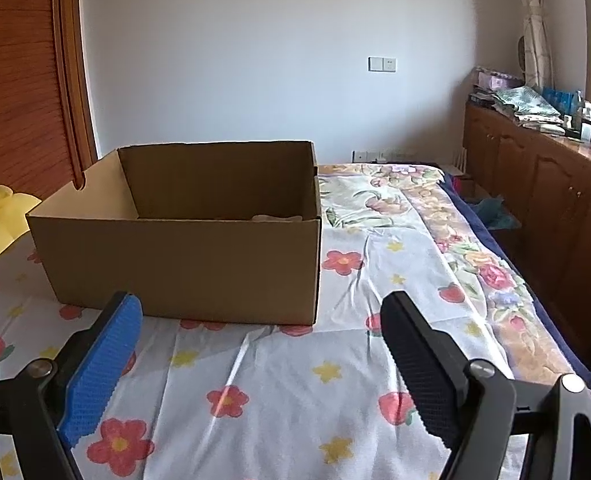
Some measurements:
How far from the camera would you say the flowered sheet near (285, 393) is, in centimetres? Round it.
26 cm
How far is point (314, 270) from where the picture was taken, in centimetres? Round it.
29 cm
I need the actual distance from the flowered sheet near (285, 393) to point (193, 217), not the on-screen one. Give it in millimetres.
314 mm
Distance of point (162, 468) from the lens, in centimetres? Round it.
19 cm
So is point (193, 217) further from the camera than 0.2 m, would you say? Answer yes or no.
Yes
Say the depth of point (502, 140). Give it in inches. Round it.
58 in
